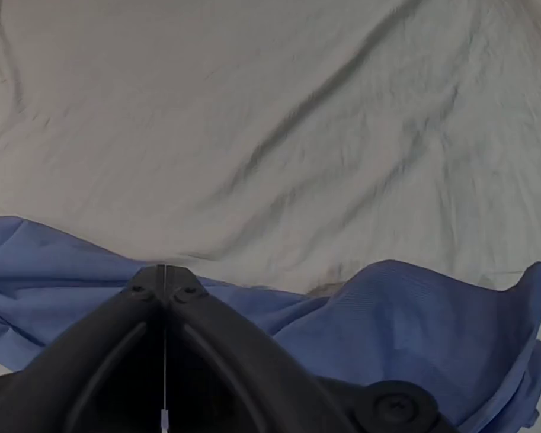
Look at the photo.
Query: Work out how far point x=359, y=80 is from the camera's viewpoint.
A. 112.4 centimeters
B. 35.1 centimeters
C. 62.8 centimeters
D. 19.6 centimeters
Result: B
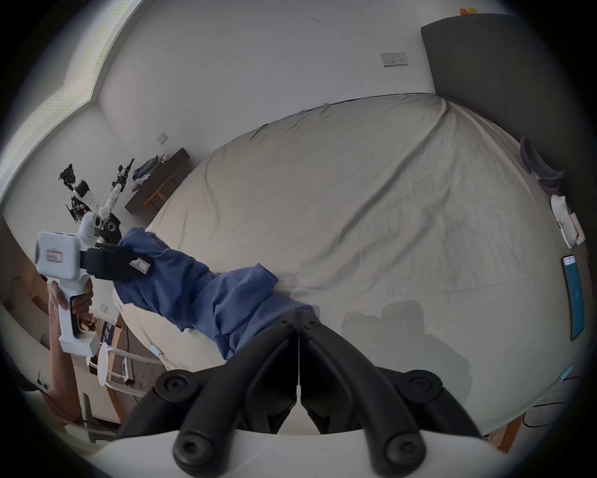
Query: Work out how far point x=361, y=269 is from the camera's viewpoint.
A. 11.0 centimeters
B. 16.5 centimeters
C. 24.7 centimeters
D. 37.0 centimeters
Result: C
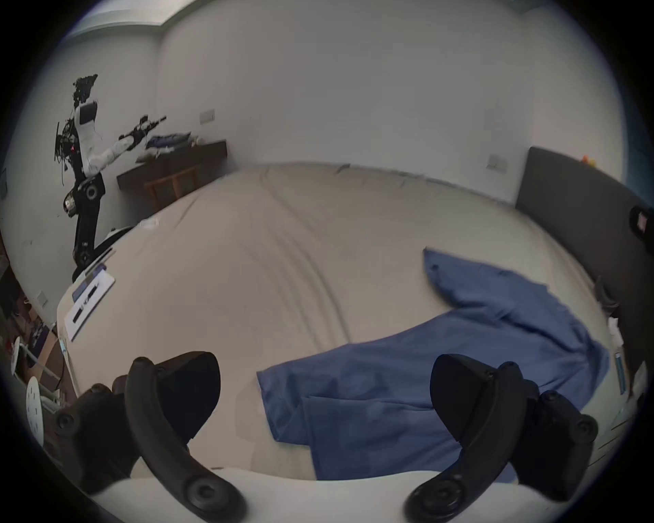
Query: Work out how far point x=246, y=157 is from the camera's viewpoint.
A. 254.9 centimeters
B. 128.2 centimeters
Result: B
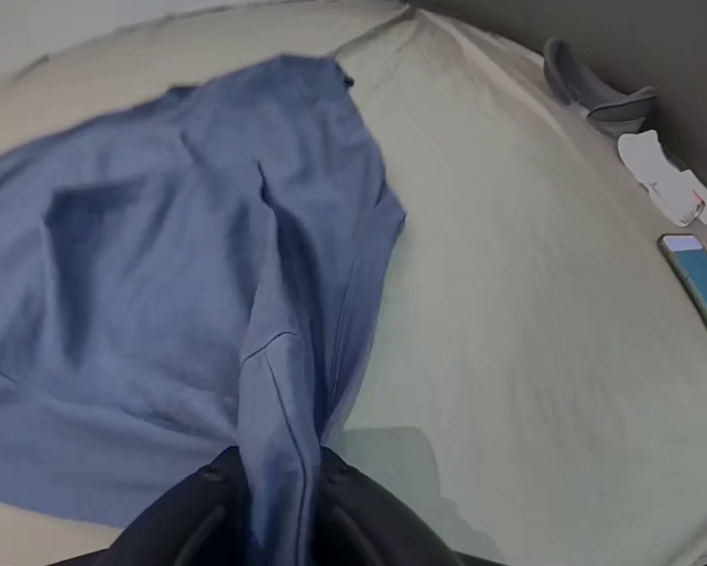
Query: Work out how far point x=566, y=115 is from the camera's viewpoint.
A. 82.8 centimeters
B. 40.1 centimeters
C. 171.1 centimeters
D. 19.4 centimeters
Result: B
